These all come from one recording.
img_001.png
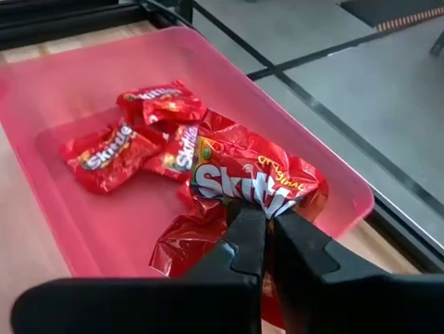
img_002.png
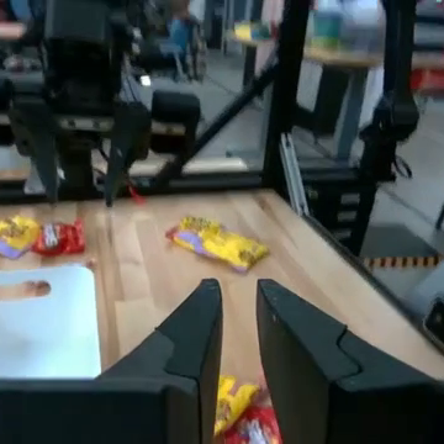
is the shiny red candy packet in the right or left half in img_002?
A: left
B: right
A: left
